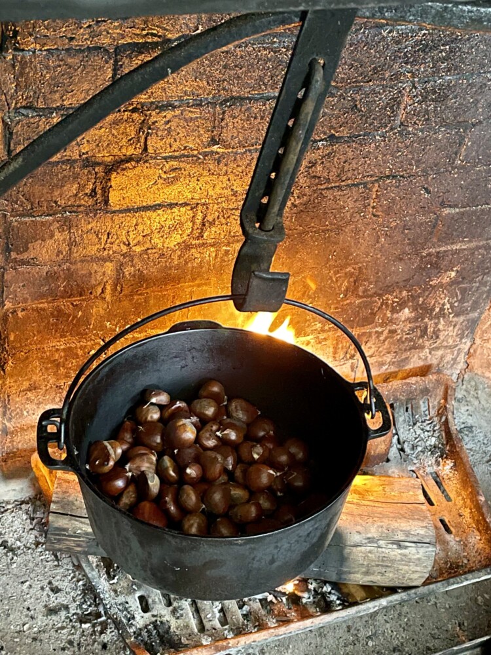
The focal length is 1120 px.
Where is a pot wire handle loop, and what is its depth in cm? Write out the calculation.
Pixel: (188, 306)
Edge pixels: (78, 369), (351, 333)
Apparent size = √((351 − 78)² + (369 − 333)²) = 275 px
True size ≈ 26.4 cm
Depth = focal length × true size / apparent size = 1120 × 26.4 / 275 = 107.5 cm
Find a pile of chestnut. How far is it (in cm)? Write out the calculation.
Pixel: (205, 466)
Edge pixels: (89, 449), (325, 496)
Apparent size = √((325 − 89)² + (496 − 449)²) = 241 px
True size ≈ 25.0 cm
Depth = focal length × true size / apparent size = 1120 × 25.0 / 241 = 116.2 cm
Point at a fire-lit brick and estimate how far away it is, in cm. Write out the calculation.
Pixel: (180, 179)
Edge pixels: (109, 190), (252, 170)
Apparent size = √((252 − 109)² + (190 − 170)²) = 144 px
True size ≈ 15.8 cm
Depth = focal length × true size / apparent size = 1120 × 15.8 / 144 = 122.9 cm
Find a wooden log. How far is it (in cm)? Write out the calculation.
Pixel: (353, 550)
Edge pixels: (49, 519), (434, 537)
Apparent size = √((434 − 49)² + (537 − 519)²) = 385 px
True size ≈ 44.6 cm
Depth = focal length × true size / apparent size = 1120 × 44.6 / 385 = 129.7 cm
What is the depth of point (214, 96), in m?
1.184
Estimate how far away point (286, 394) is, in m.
1.230
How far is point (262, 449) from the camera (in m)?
1.194
